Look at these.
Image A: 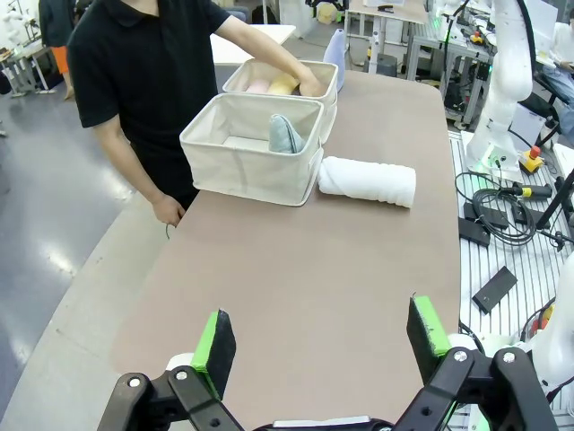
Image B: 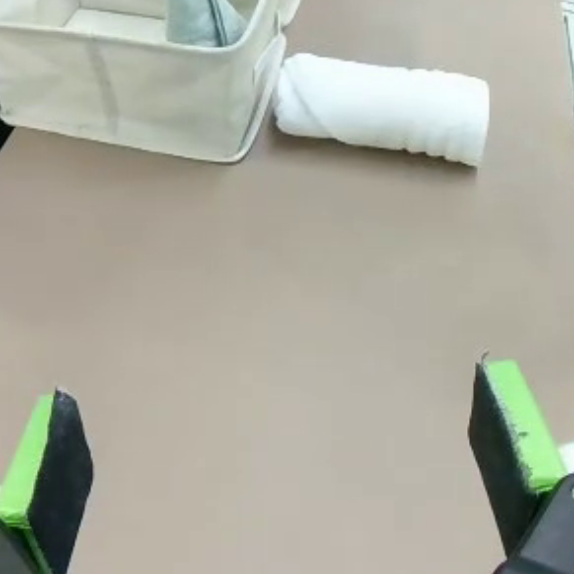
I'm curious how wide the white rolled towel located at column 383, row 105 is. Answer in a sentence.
To fit around the white rolled towel located at column 383, row 105, the fingers should spread 7.9 cm.
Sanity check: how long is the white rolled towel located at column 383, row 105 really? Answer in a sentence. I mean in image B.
The span of the white rolled towel located at column 383, row 105 along its longest direction is 20.8 cm.
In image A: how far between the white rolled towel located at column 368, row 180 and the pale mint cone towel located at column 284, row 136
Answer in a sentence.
Going straight from the white rolled towel located at column 368, row 180 to the pale mint cone towel located at column 284, row 136 covers 19.8 cm.
